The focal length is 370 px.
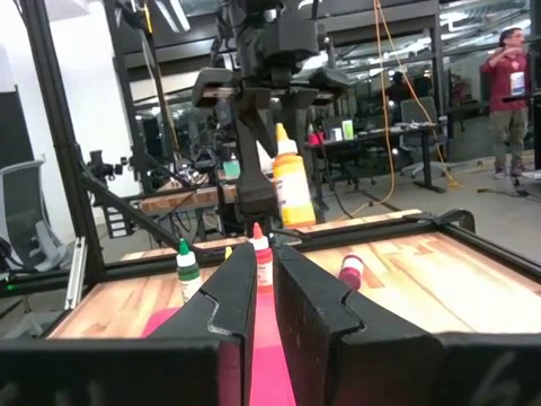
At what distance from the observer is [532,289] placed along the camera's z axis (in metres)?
0.519

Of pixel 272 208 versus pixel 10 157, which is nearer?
pixel 272 208

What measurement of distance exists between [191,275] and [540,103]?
15.178 feet

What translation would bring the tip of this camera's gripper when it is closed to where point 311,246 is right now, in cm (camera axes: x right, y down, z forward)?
(8.4, 7.3, 67.1)

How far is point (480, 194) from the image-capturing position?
4295 mm

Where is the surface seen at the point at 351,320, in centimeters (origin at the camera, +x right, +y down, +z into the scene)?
(1.4, 2.1, 6.6)

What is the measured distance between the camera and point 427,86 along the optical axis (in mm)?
5046

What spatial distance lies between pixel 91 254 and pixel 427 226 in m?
0.708

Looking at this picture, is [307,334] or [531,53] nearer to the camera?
[307,334]

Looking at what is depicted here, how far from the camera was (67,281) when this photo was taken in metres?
0.765

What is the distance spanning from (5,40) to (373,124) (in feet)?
13.945

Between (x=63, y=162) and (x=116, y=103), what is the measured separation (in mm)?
3128

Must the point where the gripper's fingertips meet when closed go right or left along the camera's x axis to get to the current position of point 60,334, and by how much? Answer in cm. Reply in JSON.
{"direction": "left", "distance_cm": 33.6}

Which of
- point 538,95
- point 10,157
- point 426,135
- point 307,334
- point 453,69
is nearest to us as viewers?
point 307,334

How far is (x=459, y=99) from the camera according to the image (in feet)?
16.686

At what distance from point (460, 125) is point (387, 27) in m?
1.648

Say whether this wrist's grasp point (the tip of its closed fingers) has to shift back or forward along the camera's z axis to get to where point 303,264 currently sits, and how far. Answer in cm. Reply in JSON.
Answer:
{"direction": "back", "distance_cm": 1.8}

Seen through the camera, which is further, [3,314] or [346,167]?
[346,167]

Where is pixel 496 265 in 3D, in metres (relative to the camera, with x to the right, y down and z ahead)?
(0.346, 0.097, 0.598)

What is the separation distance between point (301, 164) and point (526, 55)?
14.865ft

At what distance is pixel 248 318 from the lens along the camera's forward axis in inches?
2.68

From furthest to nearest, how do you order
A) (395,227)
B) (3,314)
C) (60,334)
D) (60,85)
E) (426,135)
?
(426,135), (3,314), (395,227), (60,85), (60,334)

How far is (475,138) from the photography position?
5.188 metres

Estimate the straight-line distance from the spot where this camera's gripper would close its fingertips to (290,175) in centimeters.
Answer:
29.8

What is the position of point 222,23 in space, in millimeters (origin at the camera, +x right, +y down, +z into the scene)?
(-81, -303, 608)

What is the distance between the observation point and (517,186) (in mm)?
4115

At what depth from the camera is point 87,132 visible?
134.51 inches
